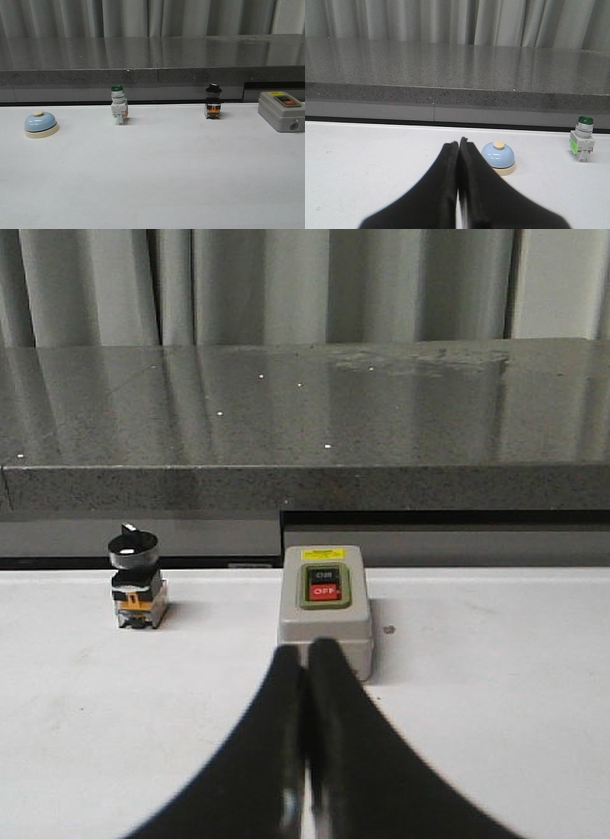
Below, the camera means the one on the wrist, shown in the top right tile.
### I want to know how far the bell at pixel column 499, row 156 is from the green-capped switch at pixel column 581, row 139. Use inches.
About 6.1 inches

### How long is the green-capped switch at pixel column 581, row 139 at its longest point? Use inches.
About 3.5 inches

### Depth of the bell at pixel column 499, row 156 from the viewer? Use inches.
About 15.6 inches

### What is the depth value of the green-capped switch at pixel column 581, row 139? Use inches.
About 16.6 inches

